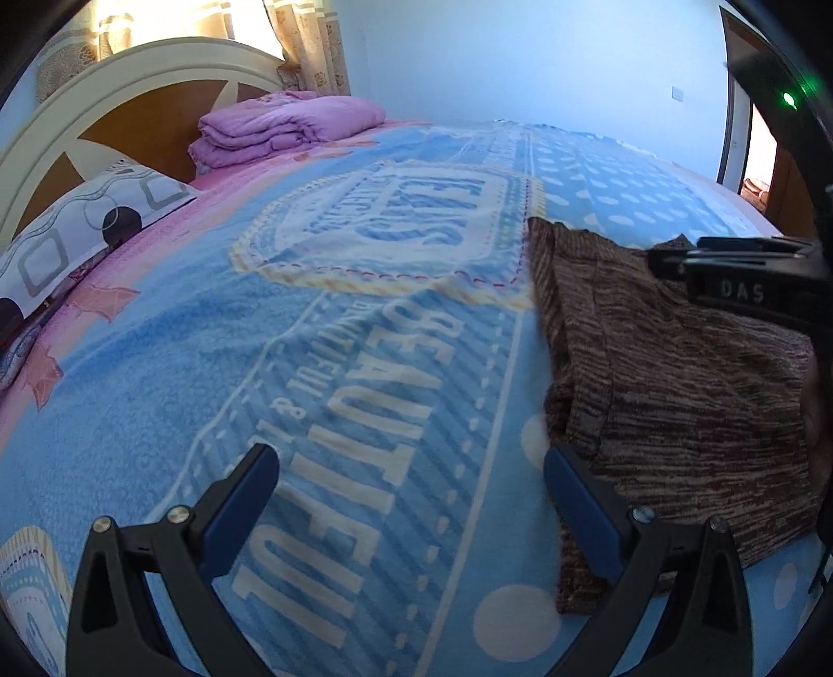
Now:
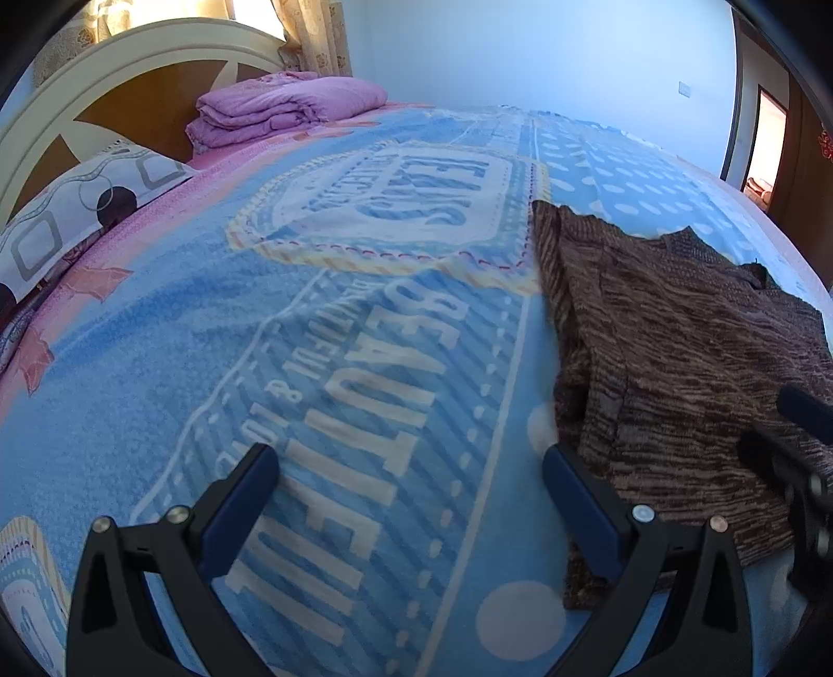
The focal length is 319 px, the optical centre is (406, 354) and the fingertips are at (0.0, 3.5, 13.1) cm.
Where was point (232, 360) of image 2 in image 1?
[239, 379]
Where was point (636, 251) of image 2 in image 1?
[631, 261]
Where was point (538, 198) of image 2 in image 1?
[533, 215]
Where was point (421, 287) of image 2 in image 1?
[418, 306]
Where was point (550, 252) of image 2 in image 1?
[544, 269]
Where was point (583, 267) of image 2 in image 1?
[576, 283]
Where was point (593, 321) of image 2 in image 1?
[582, 336]
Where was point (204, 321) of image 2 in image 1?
[211, 342]
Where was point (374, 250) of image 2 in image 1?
[373, 271]
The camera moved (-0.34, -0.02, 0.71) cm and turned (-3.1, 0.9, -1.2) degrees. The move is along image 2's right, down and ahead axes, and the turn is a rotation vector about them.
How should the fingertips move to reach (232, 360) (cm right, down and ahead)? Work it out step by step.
In image 1: (239, 379)
Lens distortion: too large to triangulate
Estimated depth ≈ 14.1 cm
Right of the camera ≈ -8.6 cm
Down from the camera ≈ 0.3 cm
Offset = (right, down, depth) − fingertips = (-8.6, 0.3, 14.1) − (0.0, 3.5, 13.1) = (-8.6, -3.2, 1.0) cm
Between the fingers? no
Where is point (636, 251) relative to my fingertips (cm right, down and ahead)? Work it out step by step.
In image 1: (631, 261)
Lens distortion: too large to triangulate
Estimated depth ≈ 18.6 cm
Right of the camera ≈ 17.4 cm
Down from the camera ≈ -7.8 cm
Offset = (right, down, depth) − fingertips = (17.4, -7.8, 18.6) − (0.0, 3.5, 13.1) = (17.4, -11.3, 5.5) cm
Between the fingers? no
